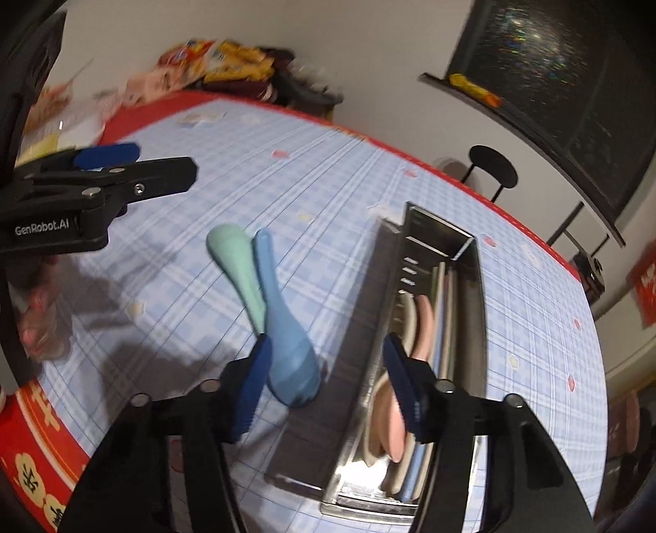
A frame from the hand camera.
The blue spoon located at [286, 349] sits 15.7cm from the camera.
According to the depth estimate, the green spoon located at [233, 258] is 19.5cm from the camera.
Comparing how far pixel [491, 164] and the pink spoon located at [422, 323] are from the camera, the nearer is the pink spoon located at [422, 323].
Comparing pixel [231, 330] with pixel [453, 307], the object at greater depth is pixel [453, 307].
